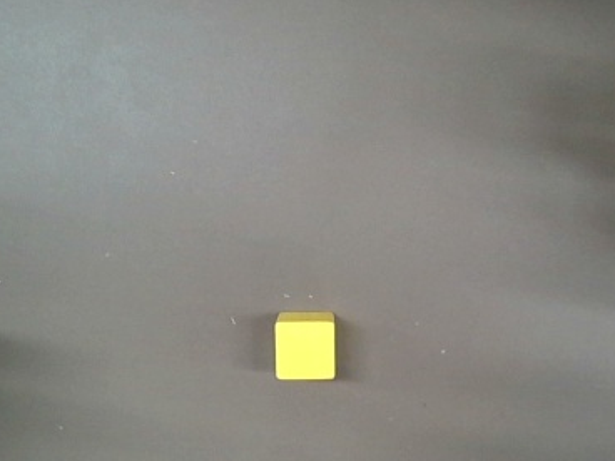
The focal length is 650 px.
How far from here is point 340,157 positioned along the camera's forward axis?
0.575 metres

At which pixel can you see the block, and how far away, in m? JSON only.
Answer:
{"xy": [304, 348], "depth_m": 0.537}

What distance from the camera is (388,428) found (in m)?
0.587

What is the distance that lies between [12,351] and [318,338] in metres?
0.291

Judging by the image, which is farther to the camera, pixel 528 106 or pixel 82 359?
pixel 82 359

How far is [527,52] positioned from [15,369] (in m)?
0.544

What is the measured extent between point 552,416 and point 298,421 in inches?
9.22

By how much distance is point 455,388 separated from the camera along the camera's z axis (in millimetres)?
581

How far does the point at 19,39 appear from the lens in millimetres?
587

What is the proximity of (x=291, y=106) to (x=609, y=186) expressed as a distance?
28.9cm

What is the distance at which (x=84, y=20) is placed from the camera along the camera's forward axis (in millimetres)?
582

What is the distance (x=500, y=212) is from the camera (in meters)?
0.569

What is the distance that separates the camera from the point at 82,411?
60.4cm

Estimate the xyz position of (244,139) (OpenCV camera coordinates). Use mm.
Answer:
(-55, -80, 580)

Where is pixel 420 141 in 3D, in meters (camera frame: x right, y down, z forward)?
(0.100, -0.078, 0.570)

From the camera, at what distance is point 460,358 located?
1.899 feet
